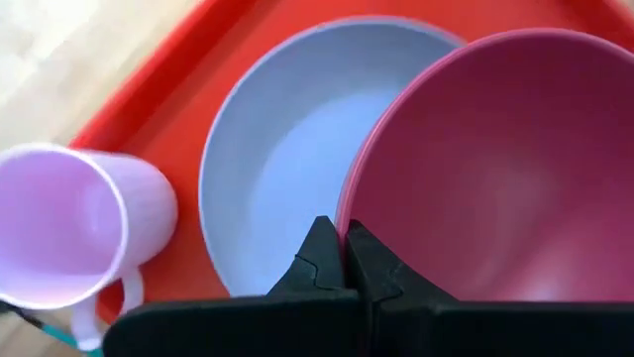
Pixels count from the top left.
From this vantage point, how far off is pixel (207, 62)? Answer in a sentence.
Answer: The camera's distance to pixel (207, 62) comes out to 25.9 cm.
Compute the depth of pixel (523, 106) in camera coordinates. Answer in a sentence.
Answer: The distance between the lens and pixel (523, 106) is 13.5 cm.
i need the depth for pixel (433, 173)
Answer in a sentence.
Answer: In camera coordinates, pixel (433, 173) has a depth of 14.0 cm.
What distance is pixel (92, 50) from the camera at? Answer in a sentence.
Answer: The distance from the camera to pixel (92, 50) is 25.6 cm.
Relative to the camera, is pixel (437, 295) nearer than pixel (127, 206)?
Answer: Yes
